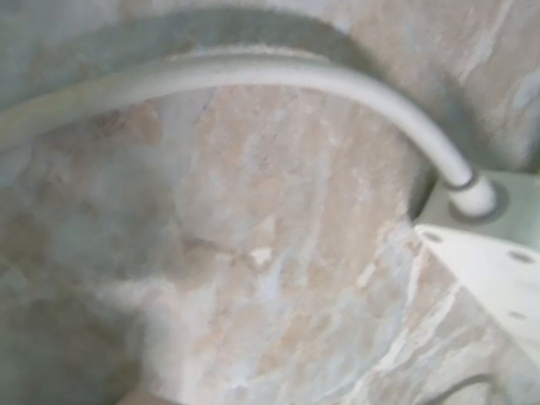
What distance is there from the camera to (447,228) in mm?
181

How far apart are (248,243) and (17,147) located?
7.4cm

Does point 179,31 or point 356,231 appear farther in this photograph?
point 356,231

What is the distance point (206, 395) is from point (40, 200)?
7.7cm

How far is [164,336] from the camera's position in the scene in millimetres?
119

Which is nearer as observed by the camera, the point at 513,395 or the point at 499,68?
the point at 499,68

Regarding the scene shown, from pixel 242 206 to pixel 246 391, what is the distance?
0.06 meters

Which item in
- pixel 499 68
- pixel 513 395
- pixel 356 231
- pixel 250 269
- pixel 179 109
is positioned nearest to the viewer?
pixel 179 109

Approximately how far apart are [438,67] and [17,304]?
0.17 metres

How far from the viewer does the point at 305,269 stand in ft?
0.51

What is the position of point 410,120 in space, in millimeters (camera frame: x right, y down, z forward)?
(40, -24, 152)

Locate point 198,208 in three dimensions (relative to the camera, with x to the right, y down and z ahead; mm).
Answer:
(-21, 2, 121)

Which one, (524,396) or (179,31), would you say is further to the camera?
(524,396)

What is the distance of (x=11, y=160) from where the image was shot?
0.08 m

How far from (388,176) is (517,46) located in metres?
0.10

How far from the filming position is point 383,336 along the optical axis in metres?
0.19

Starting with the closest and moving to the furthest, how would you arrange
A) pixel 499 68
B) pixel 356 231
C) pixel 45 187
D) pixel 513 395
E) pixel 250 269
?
pixel 45 187, pixel 250 269, pixel 356 231, pixel 499 68, pixel 513 395

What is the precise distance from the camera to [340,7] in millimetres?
150

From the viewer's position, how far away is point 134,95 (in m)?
0.10

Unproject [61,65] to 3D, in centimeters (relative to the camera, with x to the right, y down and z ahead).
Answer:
(-4.7, -2.9, 8.9)

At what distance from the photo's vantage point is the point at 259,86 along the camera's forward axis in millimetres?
131

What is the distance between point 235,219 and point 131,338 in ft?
0.14

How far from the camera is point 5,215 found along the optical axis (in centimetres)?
8.5
